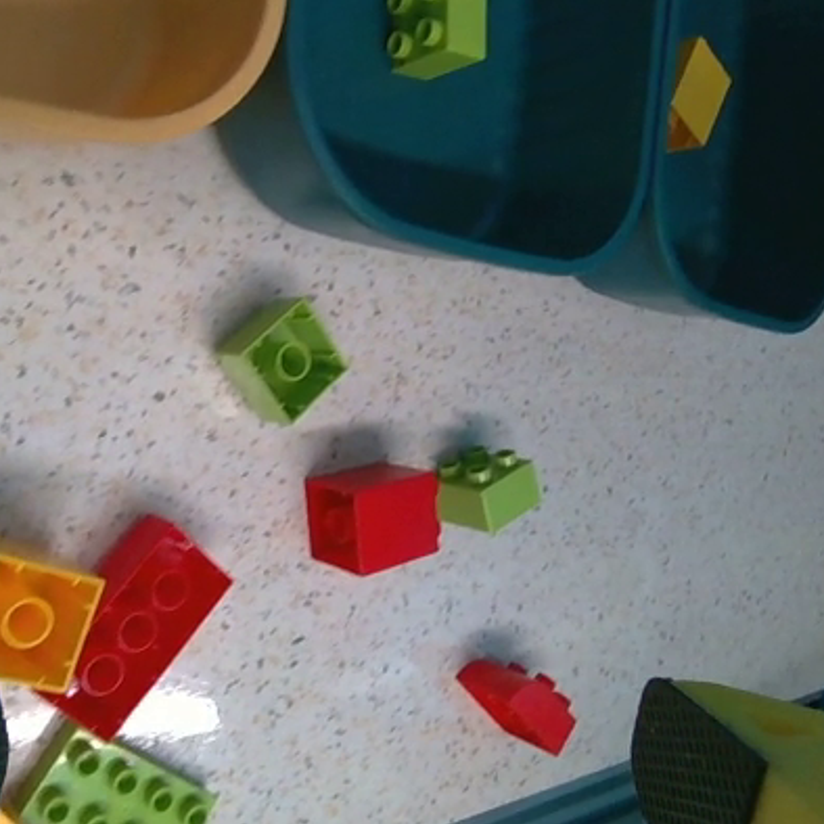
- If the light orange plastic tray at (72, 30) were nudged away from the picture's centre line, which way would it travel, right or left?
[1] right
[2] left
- 2
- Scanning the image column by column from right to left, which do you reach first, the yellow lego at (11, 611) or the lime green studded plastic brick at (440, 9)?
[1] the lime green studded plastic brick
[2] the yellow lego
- 1
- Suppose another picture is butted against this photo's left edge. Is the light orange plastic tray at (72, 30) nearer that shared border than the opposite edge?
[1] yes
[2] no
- 1
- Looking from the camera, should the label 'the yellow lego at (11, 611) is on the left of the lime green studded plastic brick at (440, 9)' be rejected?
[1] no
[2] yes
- 1
